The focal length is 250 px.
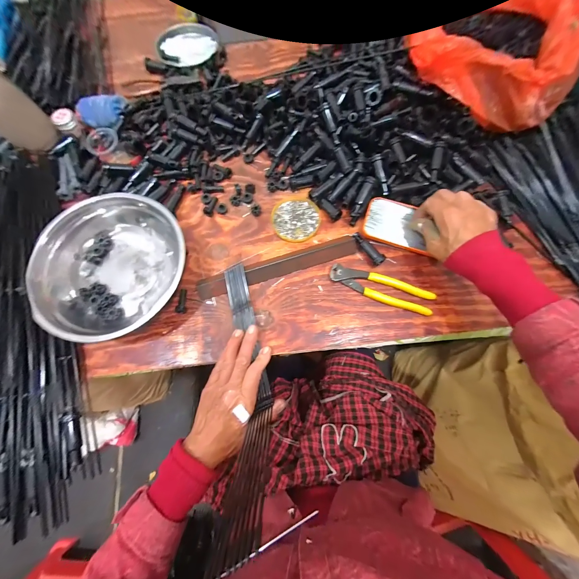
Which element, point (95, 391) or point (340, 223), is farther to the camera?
point (95, 391)

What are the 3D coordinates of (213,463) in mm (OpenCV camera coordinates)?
(-96, 220, 310)

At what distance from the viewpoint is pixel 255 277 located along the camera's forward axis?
0.406 meters

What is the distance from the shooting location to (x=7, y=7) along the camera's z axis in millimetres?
585

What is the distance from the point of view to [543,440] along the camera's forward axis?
44.4cm

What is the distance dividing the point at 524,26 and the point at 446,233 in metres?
0.459

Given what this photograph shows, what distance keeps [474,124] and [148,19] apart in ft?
2.454

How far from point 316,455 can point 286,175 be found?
1.693 ft

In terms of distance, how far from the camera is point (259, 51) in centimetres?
55.9

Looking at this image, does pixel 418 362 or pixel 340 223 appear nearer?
pixel 340 223

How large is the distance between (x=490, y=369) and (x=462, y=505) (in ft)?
1.751

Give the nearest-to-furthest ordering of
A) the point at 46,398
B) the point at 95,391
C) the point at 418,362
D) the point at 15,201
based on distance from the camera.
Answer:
the point at 46,398
the point at 15,201
the point at 95,391
the point at 418,362

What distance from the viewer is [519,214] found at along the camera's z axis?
432 millimetres

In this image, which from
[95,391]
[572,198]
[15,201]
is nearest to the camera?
[15,201]

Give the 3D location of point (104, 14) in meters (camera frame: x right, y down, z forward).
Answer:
(-0.455, -0.675, 0.603)

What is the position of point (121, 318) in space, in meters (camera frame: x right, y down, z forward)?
(-0.267, 0.045, 0.390)

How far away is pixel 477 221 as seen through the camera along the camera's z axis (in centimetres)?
32.4

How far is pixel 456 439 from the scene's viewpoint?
0.724m

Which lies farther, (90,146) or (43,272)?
(90,146)

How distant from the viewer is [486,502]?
743 millimetres

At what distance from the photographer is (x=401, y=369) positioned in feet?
3.342

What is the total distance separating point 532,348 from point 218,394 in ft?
1.261

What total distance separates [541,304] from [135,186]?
617mm
